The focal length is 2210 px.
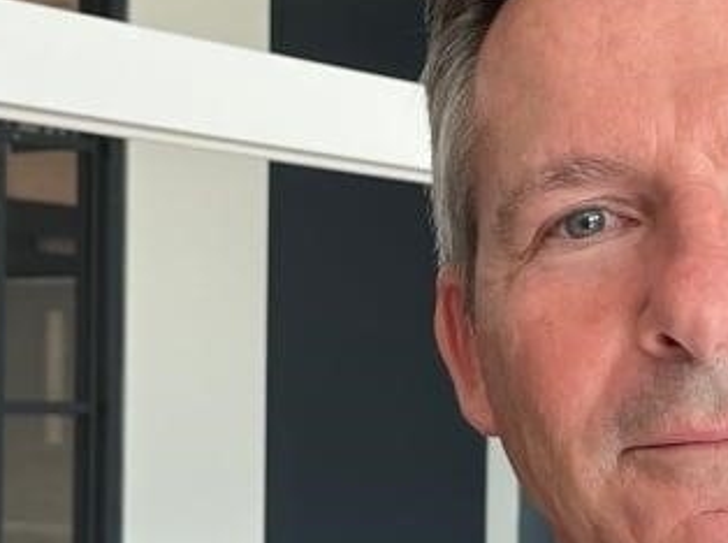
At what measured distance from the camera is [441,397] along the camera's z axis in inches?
275

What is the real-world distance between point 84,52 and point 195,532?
3.41 metres

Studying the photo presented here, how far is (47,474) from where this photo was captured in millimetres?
5607

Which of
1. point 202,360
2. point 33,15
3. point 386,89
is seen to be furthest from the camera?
point 202,360

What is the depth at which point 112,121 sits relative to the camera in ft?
9.15

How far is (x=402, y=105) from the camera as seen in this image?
3.23 m

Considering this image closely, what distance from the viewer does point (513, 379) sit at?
38.0 inches

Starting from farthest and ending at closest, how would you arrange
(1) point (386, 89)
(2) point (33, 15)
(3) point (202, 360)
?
(3) point (202, 360)
(1) point (386, 89)
(2) point (33, 15)

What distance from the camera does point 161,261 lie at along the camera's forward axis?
588cm

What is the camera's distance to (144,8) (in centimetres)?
580

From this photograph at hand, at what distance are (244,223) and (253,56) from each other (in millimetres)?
3191

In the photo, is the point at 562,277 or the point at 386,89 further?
the point at 386,89

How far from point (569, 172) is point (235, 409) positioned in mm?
5172

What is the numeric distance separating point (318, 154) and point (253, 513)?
3.14 metres

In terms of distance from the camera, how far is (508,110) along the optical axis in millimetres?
1002

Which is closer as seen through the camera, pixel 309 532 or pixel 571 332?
pixel 571 332

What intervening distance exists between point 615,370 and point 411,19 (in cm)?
606

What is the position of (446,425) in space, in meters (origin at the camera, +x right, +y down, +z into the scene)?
(0.26, 0.49, 7.04)

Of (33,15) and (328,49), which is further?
(328,49)

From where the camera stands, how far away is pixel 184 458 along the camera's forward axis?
5.93 m

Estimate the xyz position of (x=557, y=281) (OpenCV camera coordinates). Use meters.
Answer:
(0.08, 0.00, 0.96)

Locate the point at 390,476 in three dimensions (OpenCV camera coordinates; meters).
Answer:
(0.08, 0.63, 6.78)

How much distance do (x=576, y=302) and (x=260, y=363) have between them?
5.26 meters
